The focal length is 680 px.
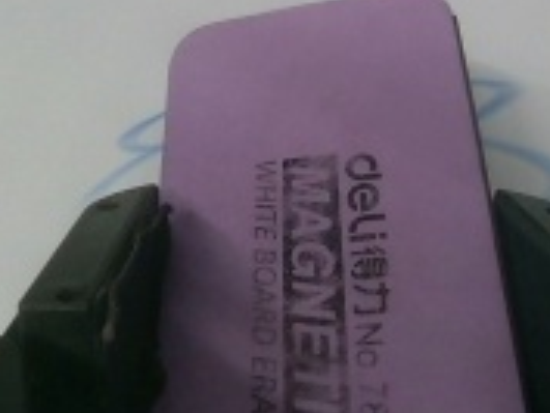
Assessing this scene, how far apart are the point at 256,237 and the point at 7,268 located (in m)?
0.078

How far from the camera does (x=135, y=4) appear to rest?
0.174 m

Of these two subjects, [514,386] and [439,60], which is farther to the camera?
[439,60]

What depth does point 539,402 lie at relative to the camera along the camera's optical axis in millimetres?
80

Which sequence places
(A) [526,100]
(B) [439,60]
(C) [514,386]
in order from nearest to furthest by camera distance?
(C) [514,386] → (B) [439,60] → (A) [526,100]

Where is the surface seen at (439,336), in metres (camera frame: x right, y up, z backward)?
(0.019, -0.015, -0.079)

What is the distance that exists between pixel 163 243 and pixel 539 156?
0.252ft

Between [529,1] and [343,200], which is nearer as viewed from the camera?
[343,200]

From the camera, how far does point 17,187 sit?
0.154 metres

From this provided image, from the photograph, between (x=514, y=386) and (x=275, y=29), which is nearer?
(x=514, y=386)

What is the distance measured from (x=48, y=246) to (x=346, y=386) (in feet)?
0.289

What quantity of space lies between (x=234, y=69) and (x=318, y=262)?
1.37 inches

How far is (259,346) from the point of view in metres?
0.083

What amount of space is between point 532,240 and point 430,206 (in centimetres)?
1.3

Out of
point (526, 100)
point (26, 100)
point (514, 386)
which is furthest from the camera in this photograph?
point (26, 100)

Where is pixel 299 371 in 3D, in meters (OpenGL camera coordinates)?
(0.003, -0.020, -0.080)

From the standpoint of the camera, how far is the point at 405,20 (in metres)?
0.100

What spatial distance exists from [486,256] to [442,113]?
0.021m

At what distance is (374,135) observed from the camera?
9.2cm

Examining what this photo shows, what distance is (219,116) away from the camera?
3.93 inches

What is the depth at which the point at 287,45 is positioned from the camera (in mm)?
103

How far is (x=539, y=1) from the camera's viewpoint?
0.146m

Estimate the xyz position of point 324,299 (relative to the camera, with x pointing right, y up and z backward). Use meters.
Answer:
(0.006, -0.012, -0.084)
